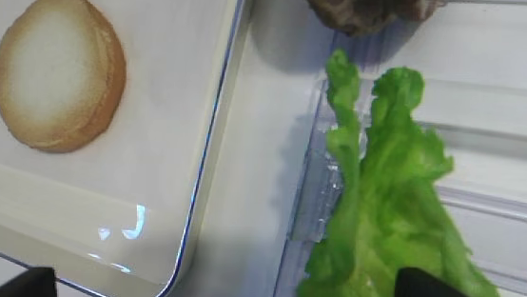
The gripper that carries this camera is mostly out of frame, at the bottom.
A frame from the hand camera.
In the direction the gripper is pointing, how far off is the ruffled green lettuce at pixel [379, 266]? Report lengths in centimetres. Around 0.8 cm forward.
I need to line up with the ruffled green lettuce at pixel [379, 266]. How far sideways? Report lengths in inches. Maybe 1.7 in to the right.
